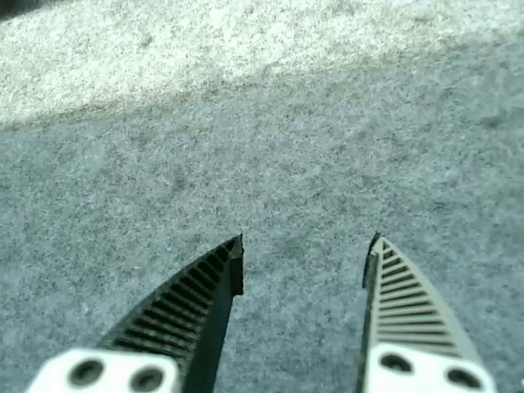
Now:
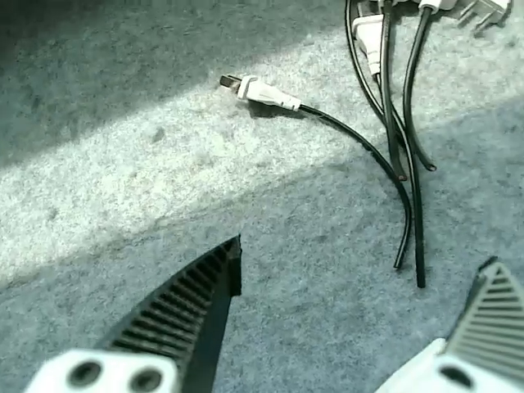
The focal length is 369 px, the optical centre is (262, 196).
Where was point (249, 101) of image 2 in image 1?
out of view
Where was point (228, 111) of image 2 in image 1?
out of view
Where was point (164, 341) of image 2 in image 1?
on the gripper
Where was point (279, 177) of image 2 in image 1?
[444, 37]
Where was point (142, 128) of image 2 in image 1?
out of view
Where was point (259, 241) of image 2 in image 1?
[398, 112]
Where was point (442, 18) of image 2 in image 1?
out of view
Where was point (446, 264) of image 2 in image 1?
out of view
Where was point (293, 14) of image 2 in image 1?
out of view
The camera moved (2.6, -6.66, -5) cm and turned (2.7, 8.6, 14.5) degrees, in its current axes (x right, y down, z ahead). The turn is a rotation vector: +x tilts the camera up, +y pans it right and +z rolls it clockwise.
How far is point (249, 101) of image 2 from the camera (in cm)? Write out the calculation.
Match in image 1: out of view, so can't triangulate
Estimated depth ≈ 24.7 cm
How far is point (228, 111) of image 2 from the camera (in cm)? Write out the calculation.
Match in image 1: out of view, so can't triangulate
Estimated depth ≈ 24.8 cm
